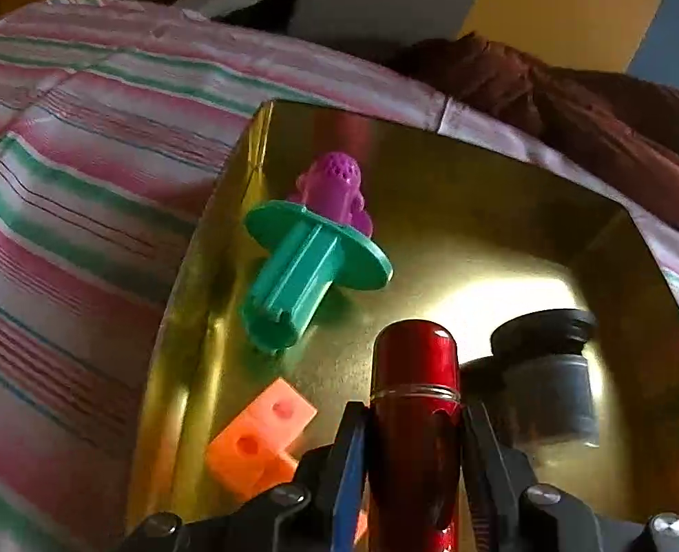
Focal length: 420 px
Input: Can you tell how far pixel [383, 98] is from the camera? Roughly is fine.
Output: Approximately 38 centimeters
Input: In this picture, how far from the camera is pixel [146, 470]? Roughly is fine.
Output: Approximately 12 centimeters
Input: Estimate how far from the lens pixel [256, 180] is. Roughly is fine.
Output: Approximately 27 centimeters
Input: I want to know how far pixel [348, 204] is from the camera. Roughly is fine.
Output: Approximately 23 centimeters
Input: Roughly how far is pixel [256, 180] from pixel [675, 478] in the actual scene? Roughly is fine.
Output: Approximately 32 centimeters
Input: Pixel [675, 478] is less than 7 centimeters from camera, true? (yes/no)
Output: No
